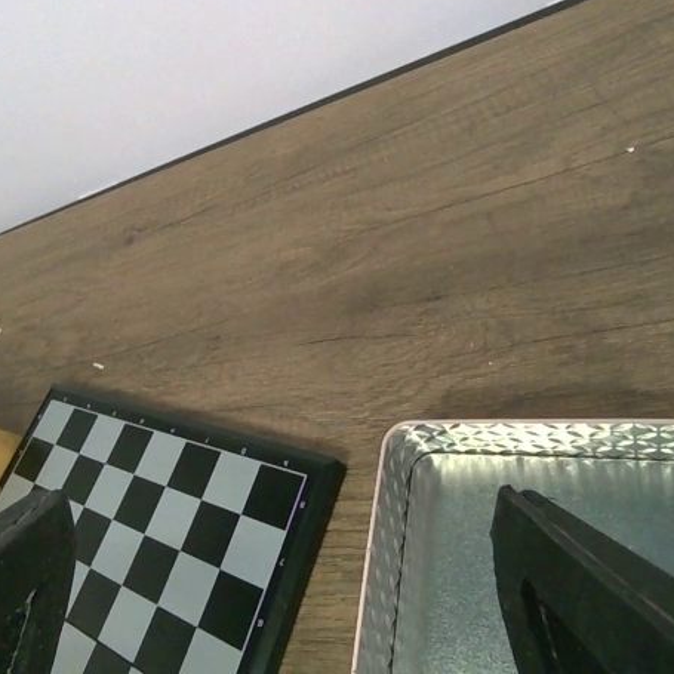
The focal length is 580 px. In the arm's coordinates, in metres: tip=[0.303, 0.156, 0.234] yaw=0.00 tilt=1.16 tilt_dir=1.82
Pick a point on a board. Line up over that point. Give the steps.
Board: pixel (202, 519)
Where the gripper would land: (526, 671)
Gap right in the picture ≈ -0.163 m
Gap up in the picture ≈ 0.085 m
Picture right, in the arm's axes = (cos(yaw), sin(yaw)) = (cos(0.00), sin(0.00)) = (1.000, 0.000)
Picture up, in the arm's axes = (-sin(yaw), cos(yaw)) = (0.000, 1.000)
Move = gap right * picture right + gap up * picture up = -0.163 * (1.000, 0.000) + 0.085 * (0.000, 1.000) = (-0.163, 0.085) m
New position = tip + move = (0.303, 0.156) + (-0.163, 0.085) = (0.140, 0.241) m
Distance to move = sqrt((-0.163)^2 + 0.085^2) = 0.184 m
Lined up to begin with (within 0.02 m)? 0.184 >= 0.02, so no
